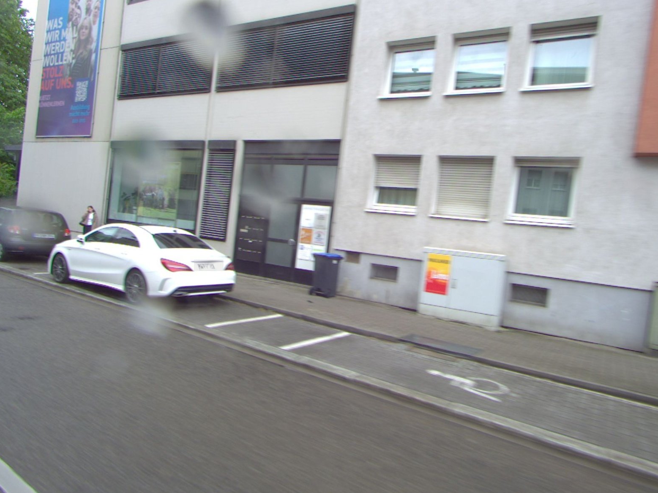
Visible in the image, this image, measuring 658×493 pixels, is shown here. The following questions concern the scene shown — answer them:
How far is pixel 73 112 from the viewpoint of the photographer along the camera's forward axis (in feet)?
58.4

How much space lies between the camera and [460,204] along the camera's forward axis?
31.5 ft

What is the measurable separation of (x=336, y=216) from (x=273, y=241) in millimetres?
2267

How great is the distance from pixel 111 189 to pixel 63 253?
8.10m

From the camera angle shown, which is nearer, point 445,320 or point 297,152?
point 445,320

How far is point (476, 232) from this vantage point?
9.17 m

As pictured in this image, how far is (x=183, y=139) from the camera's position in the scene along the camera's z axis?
14462 millimetres

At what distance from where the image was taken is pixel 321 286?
10337 millimetres

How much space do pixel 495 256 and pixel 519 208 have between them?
61.0 inches

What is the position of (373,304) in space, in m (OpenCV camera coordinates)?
(1.08, 1.35, 9.92)

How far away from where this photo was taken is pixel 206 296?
8.93 metres

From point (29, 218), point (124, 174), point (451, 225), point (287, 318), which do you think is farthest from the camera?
point (124, 174)

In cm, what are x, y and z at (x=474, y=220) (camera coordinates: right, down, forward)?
(328, -55, 919)

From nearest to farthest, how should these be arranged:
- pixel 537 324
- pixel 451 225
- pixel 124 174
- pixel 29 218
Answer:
pixel 537 324 < pixel 451 225 < pixel 29 218 < pixel 124 174

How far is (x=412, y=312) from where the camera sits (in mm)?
9807

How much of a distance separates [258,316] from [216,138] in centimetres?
778

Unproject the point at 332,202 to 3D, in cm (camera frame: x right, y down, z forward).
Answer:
(12, -115, 1145)

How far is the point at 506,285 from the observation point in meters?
8.78

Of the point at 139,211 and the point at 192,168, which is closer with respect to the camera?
the point at 139,211

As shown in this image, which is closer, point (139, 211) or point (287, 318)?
point (287, 318)

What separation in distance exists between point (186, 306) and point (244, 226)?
5.22m

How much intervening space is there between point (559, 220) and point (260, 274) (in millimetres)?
8133

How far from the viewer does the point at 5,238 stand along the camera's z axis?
38.2 ft
